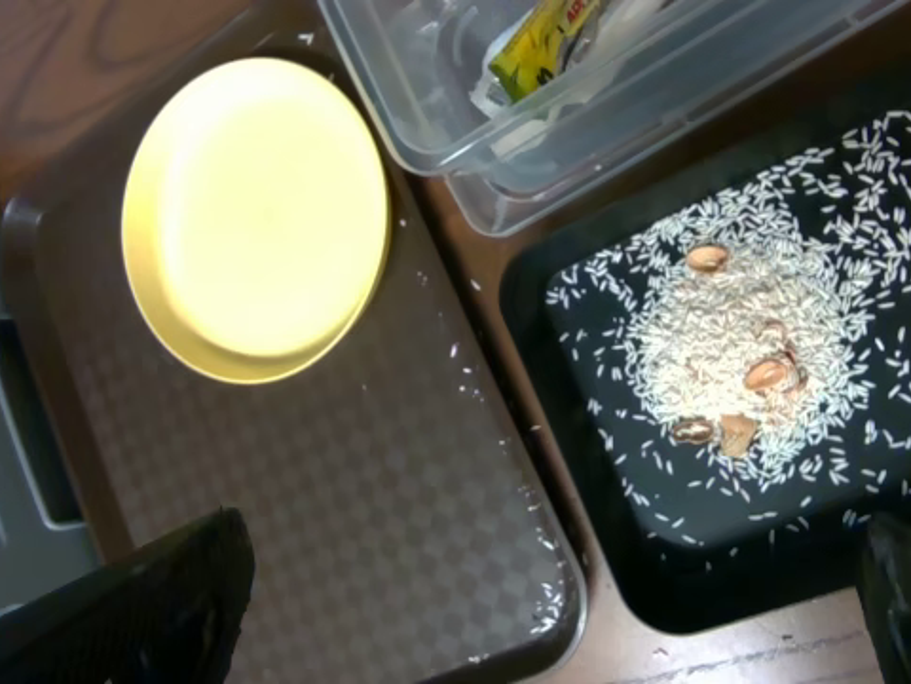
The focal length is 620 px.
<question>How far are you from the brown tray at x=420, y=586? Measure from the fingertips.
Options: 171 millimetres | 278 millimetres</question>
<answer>278 millimetres</answer>
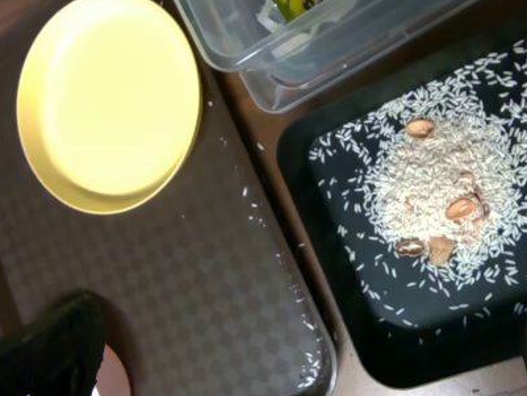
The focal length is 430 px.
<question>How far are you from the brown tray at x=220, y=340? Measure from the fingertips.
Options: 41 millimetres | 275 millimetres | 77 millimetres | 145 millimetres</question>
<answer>275 millimetres</answer>
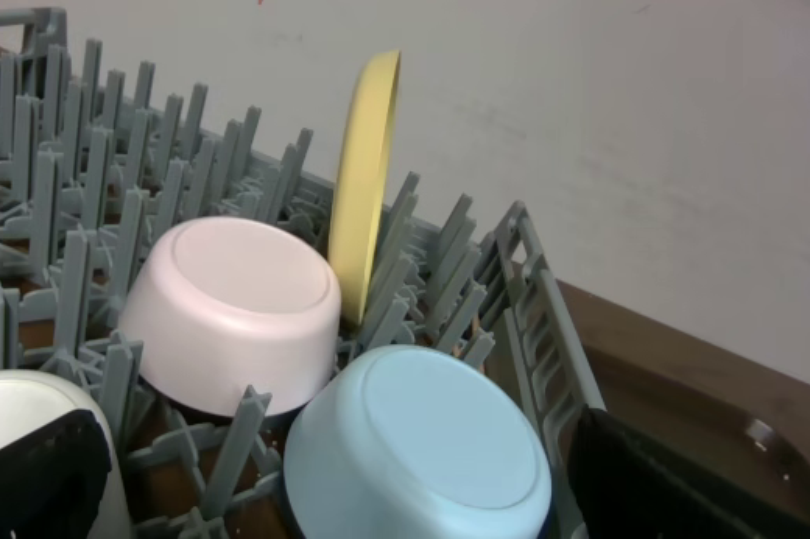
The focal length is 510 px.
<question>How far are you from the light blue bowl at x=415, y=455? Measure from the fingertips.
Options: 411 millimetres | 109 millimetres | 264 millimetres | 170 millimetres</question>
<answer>109 millimetres</answer>
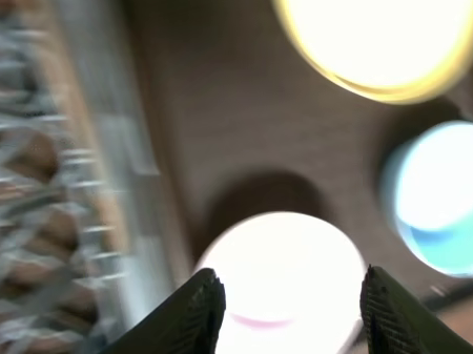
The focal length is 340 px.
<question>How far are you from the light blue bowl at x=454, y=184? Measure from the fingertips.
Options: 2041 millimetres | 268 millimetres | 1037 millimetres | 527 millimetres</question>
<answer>268 millimetres</answer>
